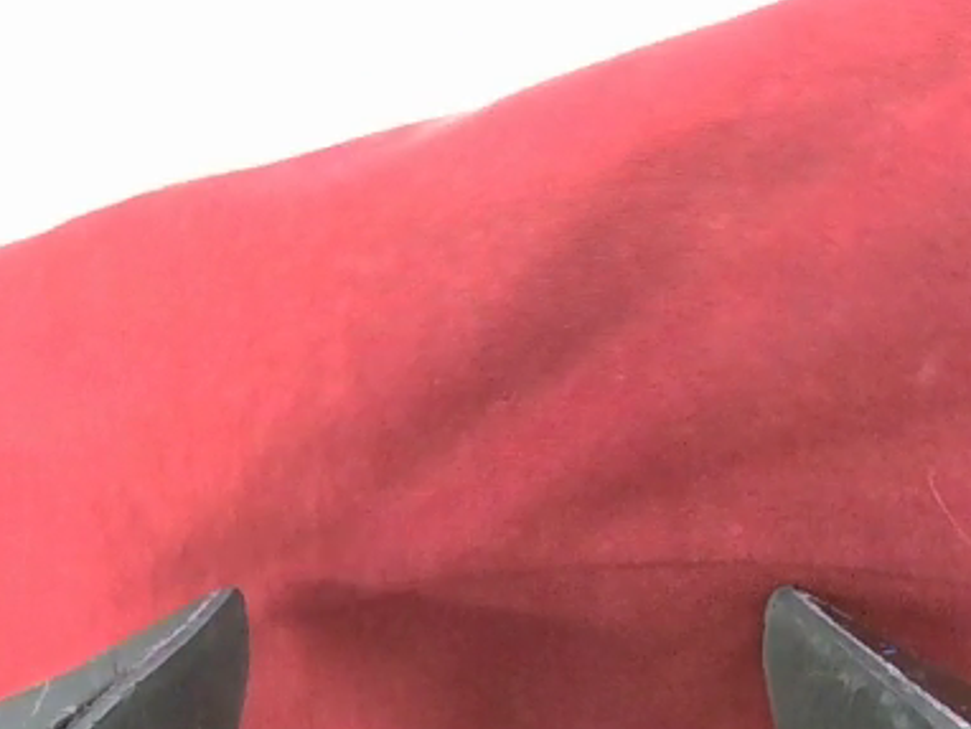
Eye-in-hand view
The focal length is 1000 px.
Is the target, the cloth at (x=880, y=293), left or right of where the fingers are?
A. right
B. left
A
